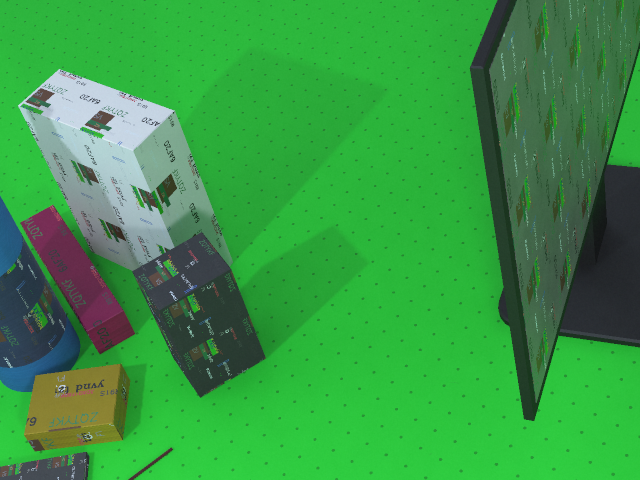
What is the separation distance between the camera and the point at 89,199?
4.074ft

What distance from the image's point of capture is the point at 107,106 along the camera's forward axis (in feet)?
3.80

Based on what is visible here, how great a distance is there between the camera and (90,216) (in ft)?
4.17

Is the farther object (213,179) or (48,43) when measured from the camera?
(48,43)

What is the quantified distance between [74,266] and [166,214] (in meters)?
0.16

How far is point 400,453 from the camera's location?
1.08 m

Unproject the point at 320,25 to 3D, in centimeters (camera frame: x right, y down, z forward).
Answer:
(0.1, -26.6, 153.2)

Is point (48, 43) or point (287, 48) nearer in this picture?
point (287, 48)

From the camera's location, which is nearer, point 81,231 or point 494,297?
point 494,297

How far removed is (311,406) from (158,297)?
0.578 feet

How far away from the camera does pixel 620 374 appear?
1.09 meters

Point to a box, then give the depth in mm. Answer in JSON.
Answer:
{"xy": [78, 279], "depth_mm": 1258}

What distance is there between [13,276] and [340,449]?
1.099 ft

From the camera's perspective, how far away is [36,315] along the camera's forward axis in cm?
116.5

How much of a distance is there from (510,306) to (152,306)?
392mm

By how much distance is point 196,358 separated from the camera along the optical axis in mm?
1136

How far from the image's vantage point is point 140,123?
1.13 metres

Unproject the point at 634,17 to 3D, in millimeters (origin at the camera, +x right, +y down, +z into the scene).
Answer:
(292, -207, 1148)
